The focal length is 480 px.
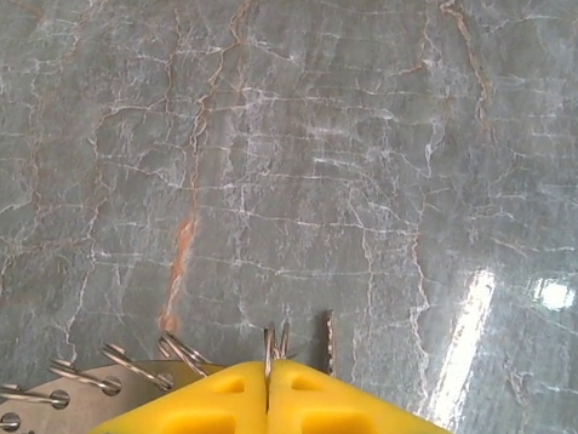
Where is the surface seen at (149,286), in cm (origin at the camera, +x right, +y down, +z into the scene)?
(-4.6, 2.3, 15.7)

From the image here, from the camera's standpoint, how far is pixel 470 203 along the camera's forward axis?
0.186 m

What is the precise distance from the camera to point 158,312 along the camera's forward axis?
0.154 meters

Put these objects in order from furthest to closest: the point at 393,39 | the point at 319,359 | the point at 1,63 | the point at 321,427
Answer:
1. the point at 393,39
2. the point at 1,63
3. the point at 319,359
4. the point at 321,427

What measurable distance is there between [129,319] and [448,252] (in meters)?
0.115

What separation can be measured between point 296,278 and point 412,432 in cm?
10.0

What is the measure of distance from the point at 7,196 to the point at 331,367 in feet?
0.410

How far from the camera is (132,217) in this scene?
16.4 cm

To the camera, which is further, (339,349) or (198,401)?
(339,349)

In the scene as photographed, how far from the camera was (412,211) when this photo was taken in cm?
18.1

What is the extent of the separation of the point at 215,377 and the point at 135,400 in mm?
74

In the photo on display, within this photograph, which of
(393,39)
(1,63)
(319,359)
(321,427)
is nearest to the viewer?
(321,427)

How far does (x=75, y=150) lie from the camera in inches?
6.68

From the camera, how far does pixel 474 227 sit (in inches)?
7.19

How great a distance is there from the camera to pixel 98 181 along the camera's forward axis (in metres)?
0.167

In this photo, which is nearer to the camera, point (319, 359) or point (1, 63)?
point (319, 359)

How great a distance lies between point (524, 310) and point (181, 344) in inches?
4.72

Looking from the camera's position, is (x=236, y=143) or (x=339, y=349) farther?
(x=236, y=143)

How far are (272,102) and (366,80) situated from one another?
42 millimetres

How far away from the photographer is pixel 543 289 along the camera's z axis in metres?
0.178

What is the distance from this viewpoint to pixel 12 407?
0.451 feet

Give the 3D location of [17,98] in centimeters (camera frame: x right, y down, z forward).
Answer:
(-10.3, -4.5, 17.4)

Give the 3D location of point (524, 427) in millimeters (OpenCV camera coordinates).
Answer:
(76, 68, 159)
